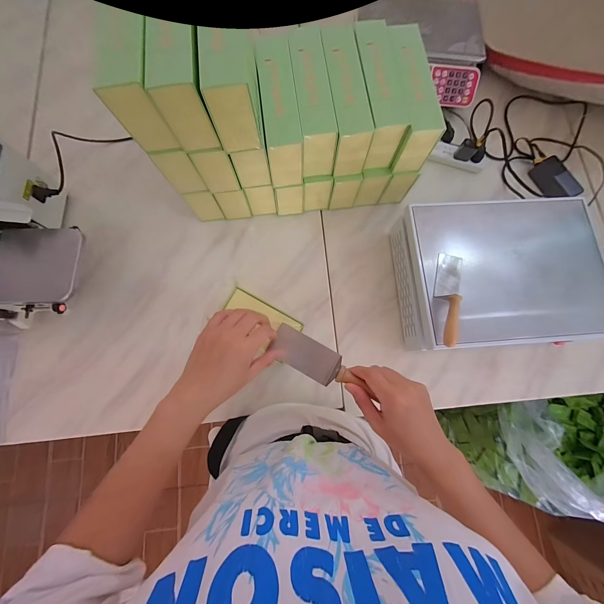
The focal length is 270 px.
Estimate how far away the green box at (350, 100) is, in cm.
56.6
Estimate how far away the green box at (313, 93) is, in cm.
56.4
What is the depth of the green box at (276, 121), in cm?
55.6
